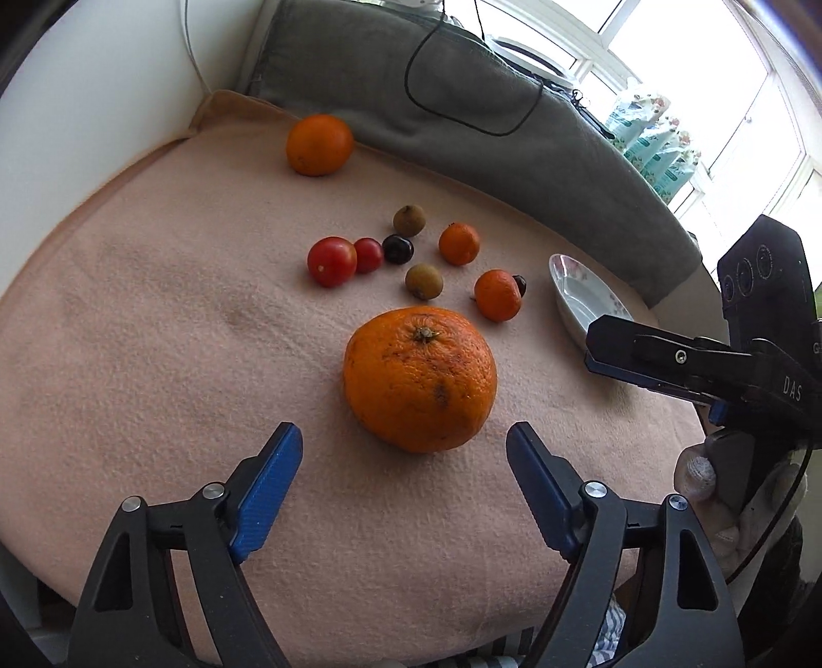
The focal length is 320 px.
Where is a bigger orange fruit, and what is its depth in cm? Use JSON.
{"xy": [417, 367], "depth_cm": 12.1}
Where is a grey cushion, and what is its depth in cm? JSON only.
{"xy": [632, 237], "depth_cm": 41.2}
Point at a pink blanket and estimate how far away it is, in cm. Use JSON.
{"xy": [169, 326], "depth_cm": 12.7}
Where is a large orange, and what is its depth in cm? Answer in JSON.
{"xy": [321, 142], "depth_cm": 24.1}
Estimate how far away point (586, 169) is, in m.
0.329
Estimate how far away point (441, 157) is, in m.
0.335
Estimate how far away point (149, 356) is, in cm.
11.3
